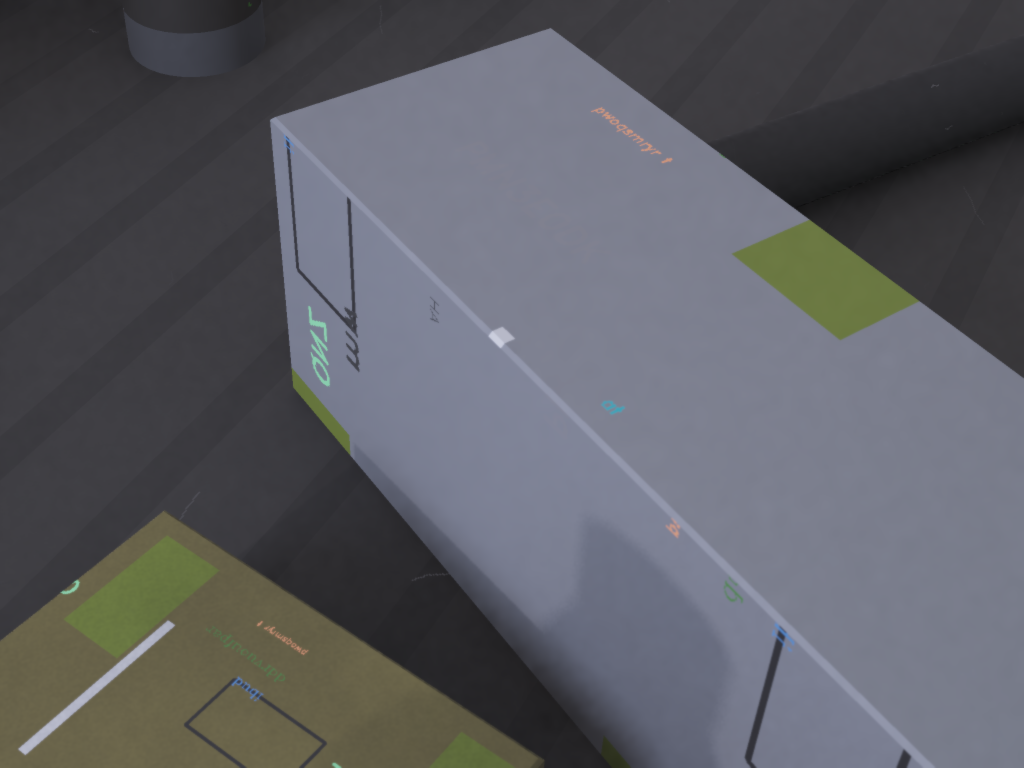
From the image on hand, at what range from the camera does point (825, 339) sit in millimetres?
252

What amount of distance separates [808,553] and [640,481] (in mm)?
28

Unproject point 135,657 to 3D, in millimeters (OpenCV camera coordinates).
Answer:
(-66, 48, 255)

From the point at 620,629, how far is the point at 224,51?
26.4cm

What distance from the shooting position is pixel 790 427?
236 mm

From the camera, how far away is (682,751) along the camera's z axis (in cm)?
24.8

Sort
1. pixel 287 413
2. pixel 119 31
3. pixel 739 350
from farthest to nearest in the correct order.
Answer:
pixel 119 31
pixel 287 413
pixel 739 350

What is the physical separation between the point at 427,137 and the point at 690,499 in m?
0.106

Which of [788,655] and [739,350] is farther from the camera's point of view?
[739,350]

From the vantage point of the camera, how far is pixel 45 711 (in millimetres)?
247

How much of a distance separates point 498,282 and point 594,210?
0.029 m

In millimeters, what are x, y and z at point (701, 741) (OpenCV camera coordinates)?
(31, 59, 241)

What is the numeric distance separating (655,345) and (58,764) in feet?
0.397

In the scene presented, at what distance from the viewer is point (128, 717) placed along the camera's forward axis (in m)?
0.246

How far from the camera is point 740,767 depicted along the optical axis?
0.233 metres

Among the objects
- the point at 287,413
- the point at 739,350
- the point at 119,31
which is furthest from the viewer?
the point at 119,31

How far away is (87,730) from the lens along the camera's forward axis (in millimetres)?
244

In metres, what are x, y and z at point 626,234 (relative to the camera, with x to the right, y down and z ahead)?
(0.021, -0.028, 0.271)

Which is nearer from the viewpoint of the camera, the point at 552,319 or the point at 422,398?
the point at 552,319

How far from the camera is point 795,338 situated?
252mm

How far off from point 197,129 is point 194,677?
21.7 centimetres

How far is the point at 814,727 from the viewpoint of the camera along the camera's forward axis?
0.210 meters

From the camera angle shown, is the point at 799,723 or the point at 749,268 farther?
the point at 749,268
